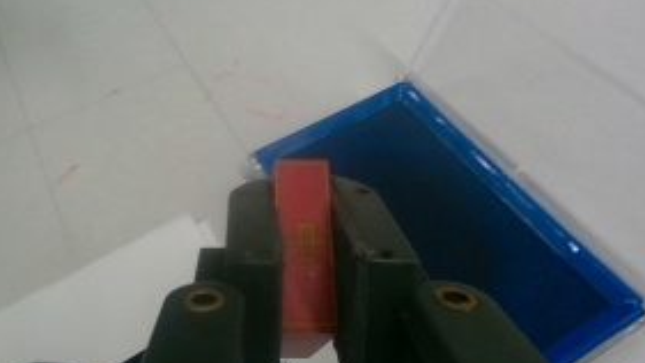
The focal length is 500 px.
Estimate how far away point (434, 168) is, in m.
0.208
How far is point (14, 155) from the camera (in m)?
0.254
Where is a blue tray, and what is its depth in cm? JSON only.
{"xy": [490, 242], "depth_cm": 18.8}
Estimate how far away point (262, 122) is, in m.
0.251
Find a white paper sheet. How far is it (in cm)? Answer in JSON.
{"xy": [76, 325], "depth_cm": 19.9}
